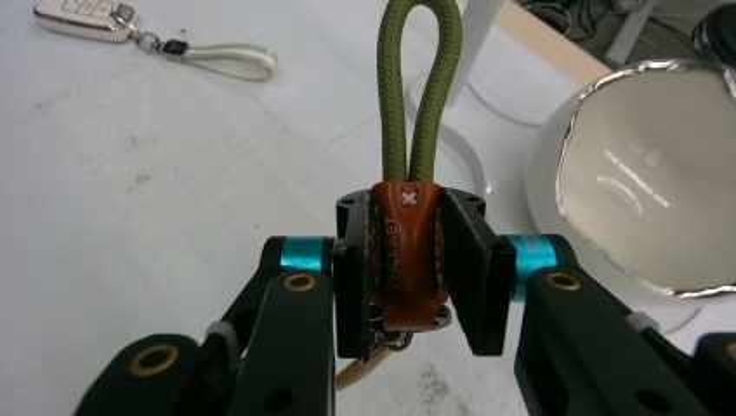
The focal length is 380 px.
<question>What depth would a depth sensor at the camera report for the shiny white bowl seen at (x=641, y=174) in centimeters?</question>
<answer>25.1</answer>
<question>Depth order question: does the spot at (x=565, y=80) come after the keychain seen at (x=403, y=252) going away from the camera? Yes or no?</question>
<answer>Yes</answer>
<question>What's the distance to the spot at (x=85, y=278) from the camera position in centimeters?</question>
<answer>21.3</answer>
<question>Judging from the image, how far is the keychain seen at (x=403, y=252) from the shiny white bowl seen at (x=641, y=174) in centimeters?</question>
<answer>23.7</answer>
